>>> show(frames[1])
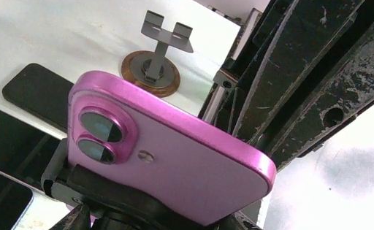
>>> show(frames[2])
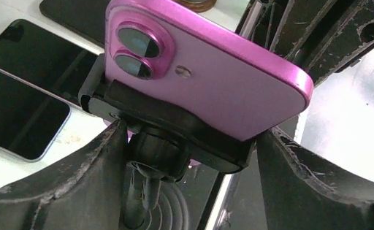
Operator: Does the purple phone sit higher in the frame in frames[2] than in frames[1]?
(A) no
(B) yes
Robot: B
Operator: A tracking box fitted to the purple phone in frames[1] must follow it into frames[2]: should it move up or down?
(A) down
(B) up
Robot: B
